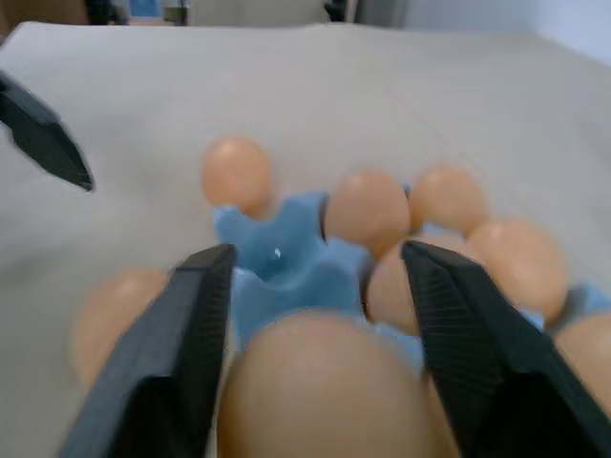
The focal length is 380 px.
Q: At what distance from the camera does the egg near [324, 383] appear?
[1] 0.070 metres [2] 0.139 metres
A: 1
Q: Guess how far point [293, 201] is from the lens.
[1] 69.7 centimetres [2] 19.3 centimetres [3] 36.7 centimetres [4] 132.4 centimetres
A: 2
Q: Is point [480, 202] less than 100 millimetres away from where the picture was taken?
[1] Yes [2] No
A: 2
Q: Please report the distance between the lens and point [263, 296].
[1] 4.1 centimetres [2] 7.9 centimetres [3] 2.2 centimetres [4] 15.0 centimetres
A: 4
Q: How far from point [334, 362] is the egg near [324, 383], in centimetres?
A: 0.5 centimetres
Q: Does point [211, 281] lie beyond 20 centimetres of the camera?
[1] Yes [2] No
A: 2
